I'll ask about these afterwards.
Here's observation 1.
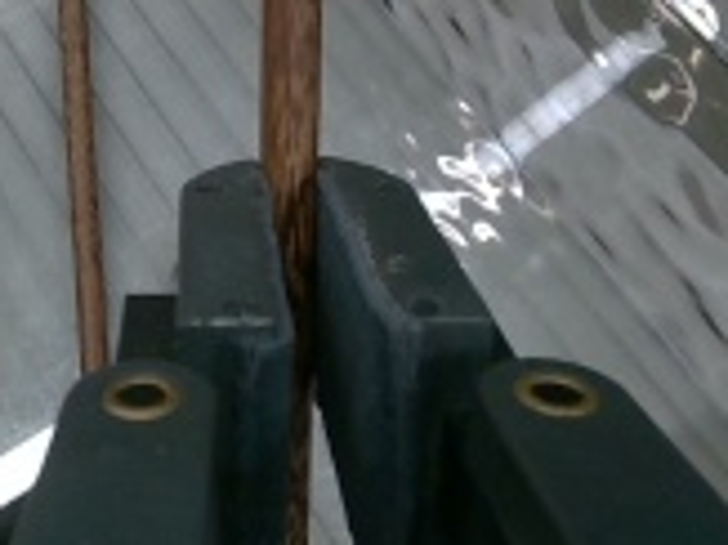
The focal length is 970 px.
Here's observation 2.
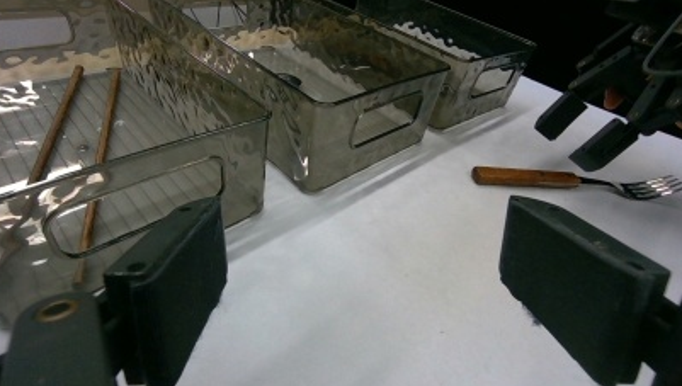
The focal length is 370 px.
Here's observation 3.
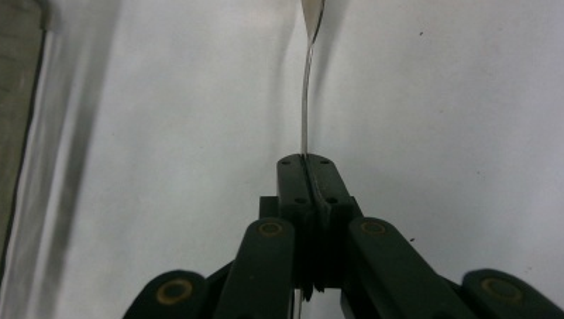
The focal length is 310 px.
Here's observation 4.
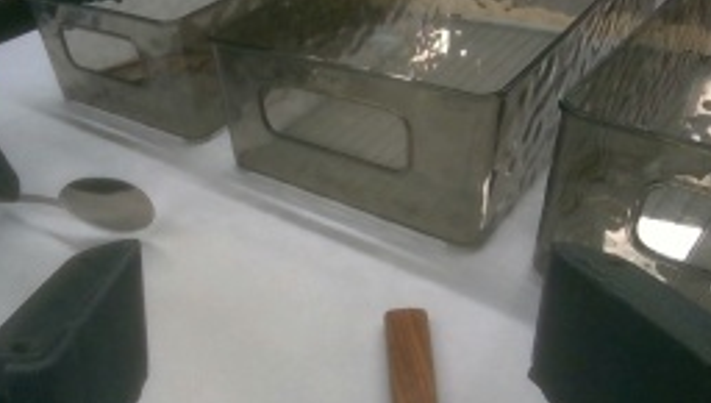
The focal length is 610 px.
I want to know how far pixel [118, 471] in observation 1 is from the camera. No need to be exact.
roughly 6 centimeters

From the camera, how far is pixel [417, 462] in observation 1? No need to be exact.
roughly 8 centimeters

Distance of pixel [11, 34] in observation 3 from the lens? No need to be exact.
roughly 10 centimeters

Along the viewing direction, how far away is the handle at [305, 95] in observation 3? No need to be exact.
roughly 12 centimeters

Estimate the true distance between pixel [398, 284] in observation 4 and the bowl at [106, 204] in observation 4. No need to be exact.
roughly 14 centimeters

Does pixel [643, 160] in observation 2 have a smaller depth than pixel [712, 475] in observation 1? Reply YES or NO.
NO

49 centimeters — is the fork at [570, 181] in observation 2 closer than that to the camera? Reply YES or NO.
YES

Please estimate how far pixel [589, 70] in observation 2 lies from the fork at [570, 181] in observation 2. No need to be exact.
roughly 10 centimeters

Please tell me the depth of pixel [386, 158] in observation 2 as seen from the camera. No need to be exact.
roughly 33 centimeters

